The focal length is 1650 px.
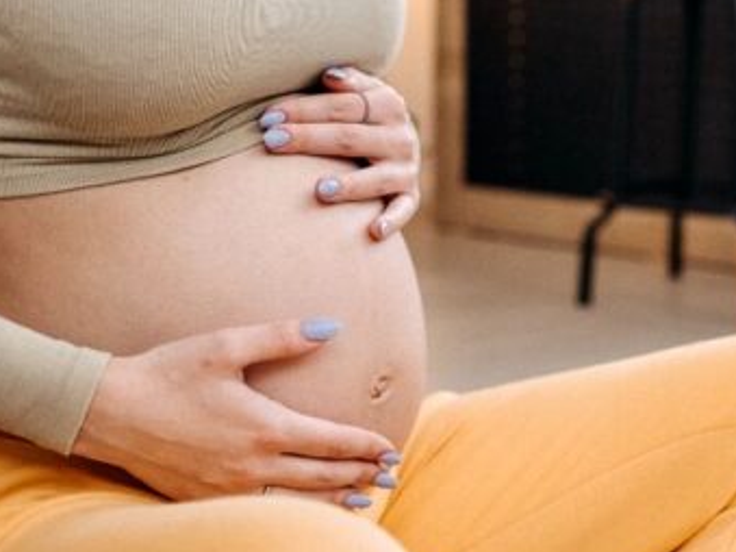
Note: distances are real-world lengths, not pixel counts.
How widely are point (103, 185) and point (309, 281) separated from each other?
14 cm

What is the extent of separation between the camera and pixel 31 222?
101cm

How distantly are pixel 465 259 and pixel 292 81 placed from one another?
10.0ft

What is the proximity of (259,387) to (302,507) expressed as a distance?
17 centimetres

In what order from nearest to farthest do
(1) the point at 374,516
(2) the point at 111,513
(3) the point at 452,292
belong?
(2) the point at 111,513 → (1) the point at 374,516 → (3) the point at 452,292

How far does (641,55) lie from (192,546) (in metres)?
3.39

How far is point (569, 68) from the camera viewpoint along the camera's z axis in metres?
4.25

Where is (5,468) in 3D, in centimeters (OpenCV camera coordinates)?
(-20, 11, 101)

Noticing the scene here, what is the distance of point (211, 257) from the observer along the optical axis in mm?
1026

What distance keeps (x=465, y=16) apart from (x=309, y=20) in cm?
352

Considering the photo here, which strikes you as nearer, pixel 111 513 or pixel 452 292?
pixel 111 513

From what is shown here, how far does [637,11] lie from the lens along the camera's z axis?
361 centimetres

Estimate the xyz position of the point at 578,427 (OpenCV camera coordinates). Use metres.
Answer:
(0.14, 0.10, 1.14)

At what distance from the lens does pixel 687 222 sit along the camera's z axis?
3.96 metres

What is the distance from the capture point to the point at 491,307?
3.48 metres

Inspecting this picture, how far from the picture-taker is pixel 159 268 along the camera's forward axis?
3.34 ft

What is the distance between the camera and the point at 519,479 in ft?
3.77

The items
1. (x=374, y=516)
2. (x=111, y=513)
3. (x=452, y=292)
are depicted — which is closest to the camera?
(x=111, y=513)

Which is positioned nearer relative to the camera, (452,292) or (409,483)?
(409,483)

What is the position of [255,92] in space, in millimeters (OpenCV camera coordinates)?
(-69, -114, 1039)

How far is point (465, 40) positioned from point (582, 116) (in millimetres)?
454

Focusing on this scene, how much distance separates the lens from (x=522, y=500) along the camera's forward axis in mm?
1144
